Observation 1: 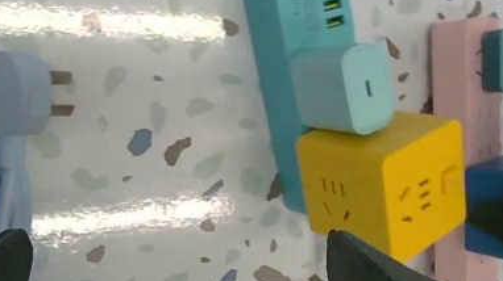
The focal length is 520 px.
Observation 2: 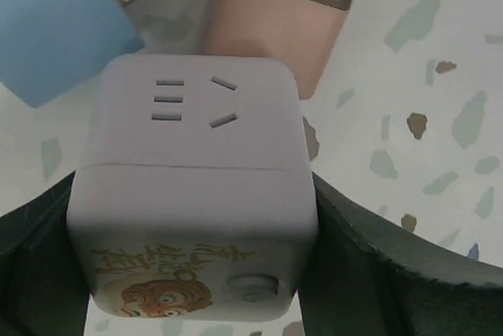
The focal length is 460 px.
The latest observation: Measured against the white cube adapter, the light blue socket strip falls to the left in the image.
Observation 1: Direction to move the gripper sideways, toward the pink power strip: right.
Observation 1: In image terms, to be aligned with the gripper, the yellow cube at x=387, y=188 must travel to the left.
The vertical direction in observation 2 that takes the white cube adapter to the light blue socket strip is up.
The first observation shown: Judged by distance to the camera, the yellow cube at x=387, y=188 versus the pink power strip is closer.
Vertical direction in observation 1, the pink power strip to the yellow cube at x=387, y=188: down.
